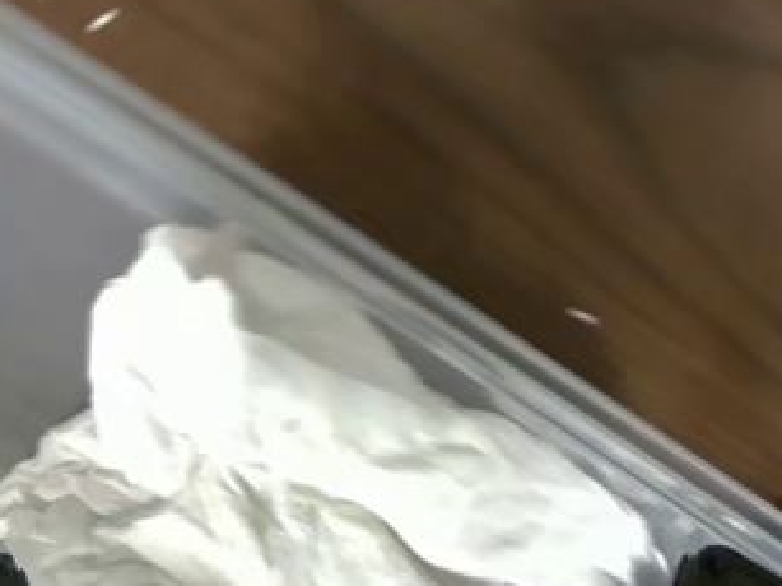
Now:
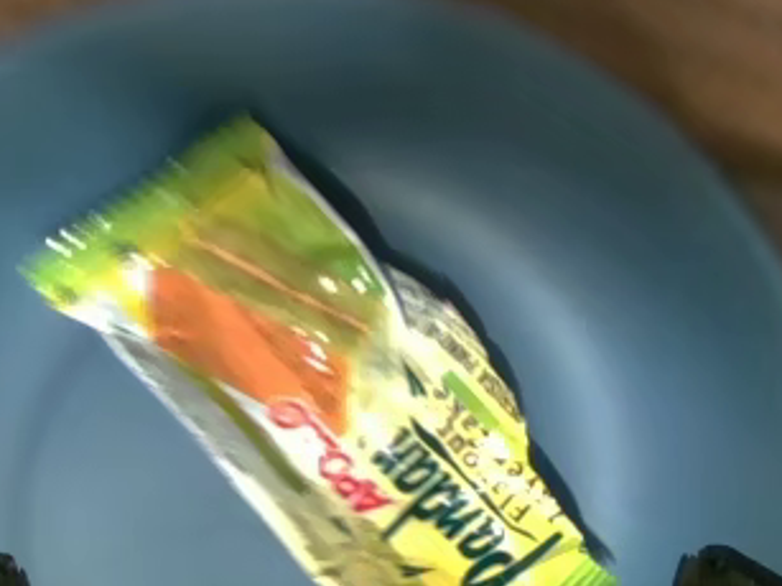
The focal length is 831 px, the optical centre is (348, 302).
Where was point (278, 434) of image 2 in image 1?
out of view
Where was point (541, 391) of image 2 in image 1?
out of view
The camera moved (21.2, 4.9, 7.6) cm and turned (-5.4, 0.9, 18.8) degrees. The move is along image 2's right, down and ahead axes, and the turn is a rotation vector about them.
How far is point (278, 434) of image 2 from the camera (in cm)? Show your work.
Same point in image 1: out of view, so can't triangulate
Estimated depth ≈ 16.9 cm
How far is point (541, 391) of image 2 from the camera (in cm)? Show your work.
Same point in image 1: out of view, so can't triangulate
Estimated depth ≈ 18.9 cm
